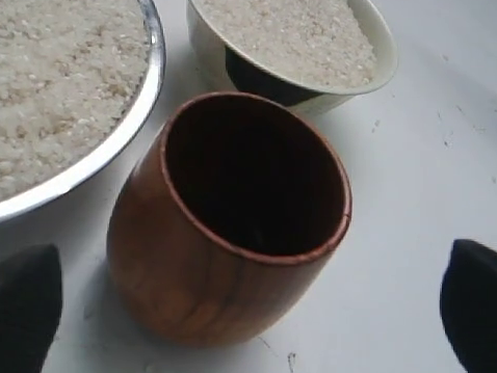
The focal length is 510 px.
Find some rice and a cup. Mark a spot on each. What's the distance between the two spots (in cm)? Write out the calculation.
Rice: pixel (280, 7), depth ≈ 28.6 cm
Cup: pixel (231, 215), depth ≈ 22.2 cm
Offset in the image plane ≈ 11.2 cm
Depth offset = 28.6 - 22.2 = 6.4 cm
Total distance = sqrt(offset in the image plane^2 + depth offset^2) = sqrt(11.2^2 + 6.4^2) = 12.9 cm
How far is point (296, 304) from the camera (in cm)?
23.1
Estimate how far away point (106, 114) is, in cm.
20.7
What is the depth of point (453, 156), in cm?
35.0
